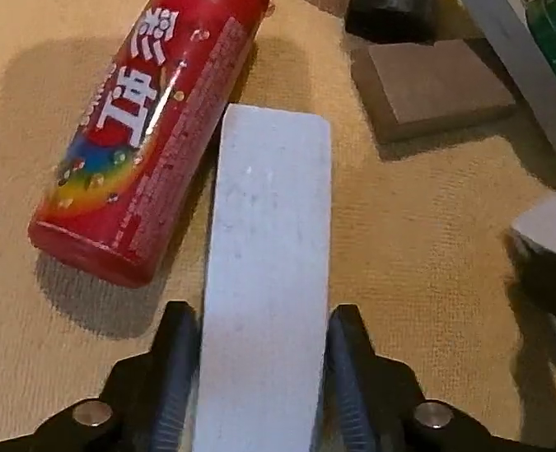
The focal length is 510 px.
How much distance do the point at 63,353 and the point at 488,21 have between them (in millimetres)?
162

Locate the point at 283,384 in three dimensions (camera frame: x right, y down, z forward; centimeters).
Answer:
(0.1, 3.6, 11.2)

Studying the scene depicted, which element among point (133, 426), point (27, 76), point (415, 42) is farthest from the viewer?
point (415, 42)

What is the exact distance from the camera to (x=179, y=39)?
116 millimetres

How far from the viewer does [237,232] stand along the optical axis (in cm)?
11.4

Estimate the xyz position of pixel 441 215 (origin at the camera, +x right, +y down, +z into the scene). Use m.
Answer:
(0.051, -0.003, 0.153)

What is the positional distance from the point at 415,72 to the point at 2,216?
128mm

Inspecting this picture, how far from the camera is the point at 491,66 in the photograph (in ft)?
0.51

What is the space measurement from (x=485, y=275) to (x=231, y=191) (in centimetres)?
8.8

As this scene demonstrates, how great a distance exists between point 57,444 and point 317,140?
0.302 feet

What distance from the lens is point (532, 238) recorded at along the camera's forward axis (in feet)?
0.46

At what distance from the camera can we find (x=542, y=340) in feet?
0.50

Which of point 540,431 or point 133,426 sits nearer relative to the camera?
point 133,426

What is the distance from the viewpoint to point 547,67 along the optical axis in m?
0.14

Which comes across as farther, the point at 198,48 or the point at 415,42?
the point at 415,42

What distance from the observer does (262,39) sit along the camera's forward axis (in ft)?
0.50

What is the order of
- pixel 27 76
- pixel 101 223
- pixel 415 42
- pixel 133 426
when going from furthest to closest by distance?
pixel 415 42 > pixel 27 76 > pixel 101 223 > pixel 133 426

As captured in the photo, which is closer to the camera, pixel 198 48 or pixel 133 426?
pixel 133 426

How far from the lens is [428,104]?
14.6 cm

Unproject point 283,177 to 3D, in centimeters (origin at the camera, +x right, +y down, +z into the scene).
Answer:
(0.1, -1.2, 12.1)

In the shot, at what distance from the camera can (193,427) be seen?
0.378 feet

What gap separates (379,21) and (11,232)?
0.417ft

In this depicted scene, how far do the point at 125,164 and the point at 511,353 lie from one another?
129 mm
